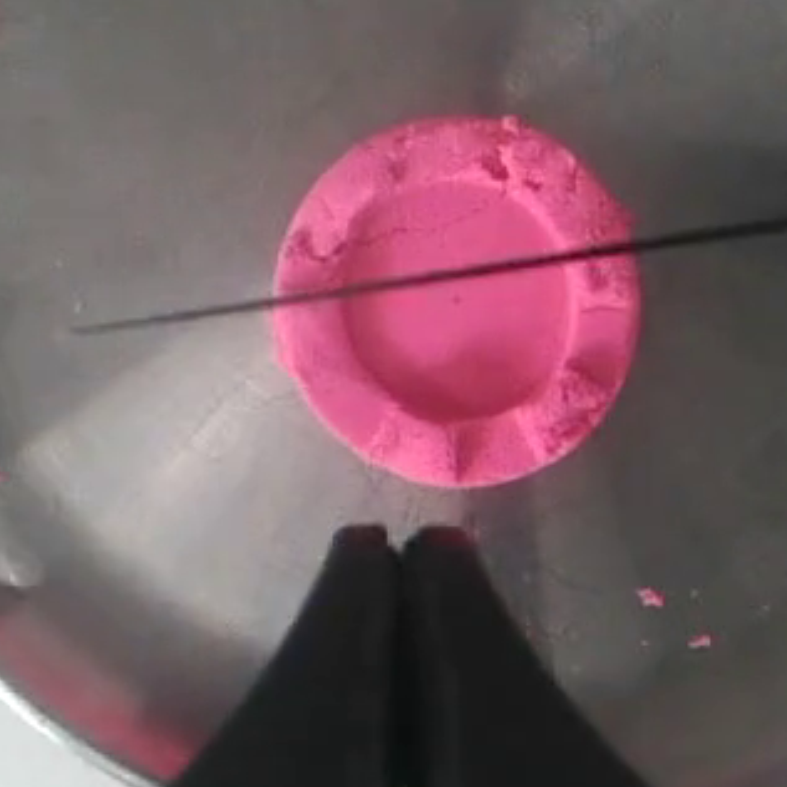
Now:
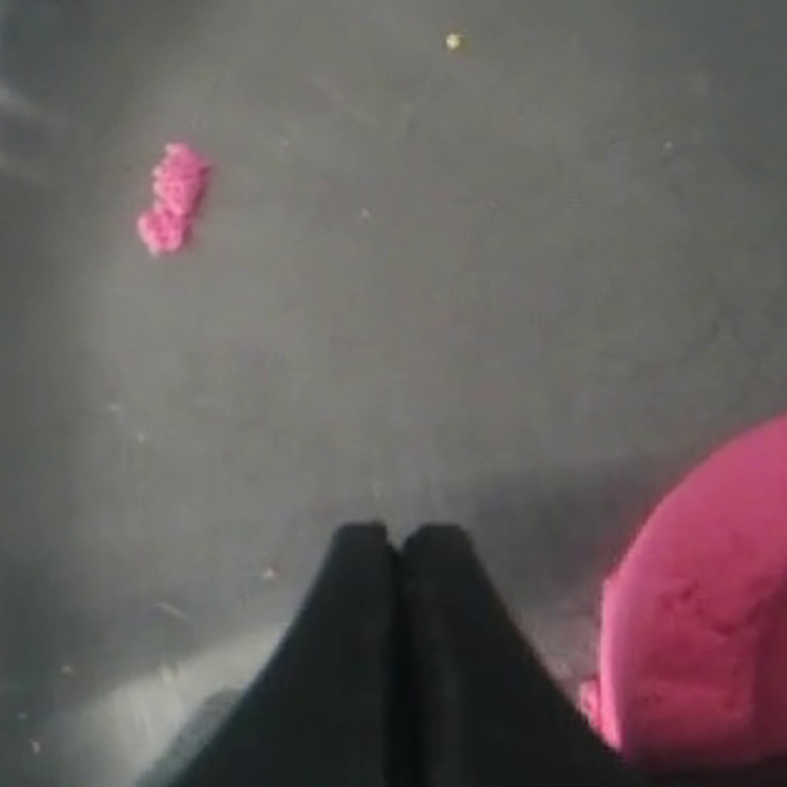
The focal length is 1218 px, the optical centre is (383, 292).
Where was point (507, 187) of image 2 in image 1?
[197, 0]
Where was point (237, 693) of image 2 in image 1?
[42, 337]
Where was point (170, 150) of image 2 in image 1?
out of view
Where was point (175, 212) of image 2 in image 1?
out of view
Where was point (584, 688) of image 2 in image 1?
[255, 312]
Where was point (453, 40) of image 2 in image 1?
out of view
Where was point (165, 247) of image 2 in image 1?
out of view
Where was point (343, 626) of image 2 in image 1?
on the gripper
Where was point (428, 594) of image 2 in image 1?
on the gripper
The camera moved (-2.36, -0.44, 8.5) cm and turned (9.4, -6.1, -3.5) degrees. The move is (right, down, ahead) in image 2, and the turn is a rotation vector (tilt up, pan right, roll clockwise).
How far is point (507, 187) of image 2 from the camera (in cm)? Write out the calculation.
In image 1: (197, 0)
Lens distortion: small
Corrected for the turn = (197, 0) rotated by (-9.4, 6.1, 3.5) degrees = (343, 200)
Shift in x = 343 - 507 = -164 px
Pixels from centre = 343 - 383 = -40 px
Depth = (focal length × move right - pixels from centre × move ahead) / shift = (1218 × (-2.36) - (-40) × 8.5) / (-164) = (-2874.48 - (-340)) / (-164) = -2534.48 / (-164) = 15.5 cm
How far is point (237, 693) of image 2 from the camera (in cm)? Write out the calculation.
In image 1: (42, 337)
Lens distortion: small
Corrected for the turn = (42, 337) rotated by (-9.4, 6.1, 3.5) degrees = (165, 520)
Shift in y = 520 - 693 = -173 px
Pixels from centre = 520 - 292 = 228 px
Depth = (focal length × move down - pixels from centre × move ahead) / shift = (1218 × (-0.44) - 228 × 8.5) / (-173) = (-535.92 - 1938) / (-173) = -2473.92 / (-173) = 14.3 cm
